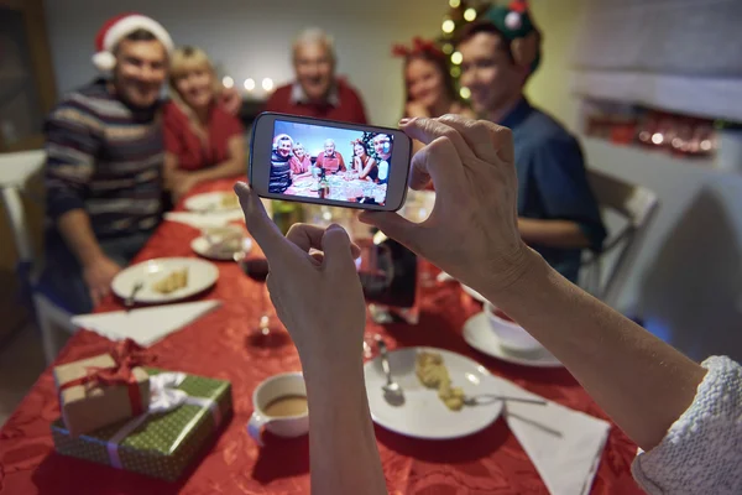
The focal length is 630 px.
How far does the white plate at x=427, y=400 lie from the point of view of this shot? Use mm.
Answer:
It's roughly 979mm from the lens.
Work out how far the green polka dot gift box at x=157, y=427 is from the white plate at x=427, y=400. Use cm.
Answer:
Just about 39.5cm.
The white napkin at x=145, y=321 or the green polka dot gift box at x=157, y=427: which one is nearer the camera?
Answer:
That would be the green polka dot gift box.
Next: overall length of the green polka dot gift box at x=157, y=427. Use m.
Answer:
0.238m or so.
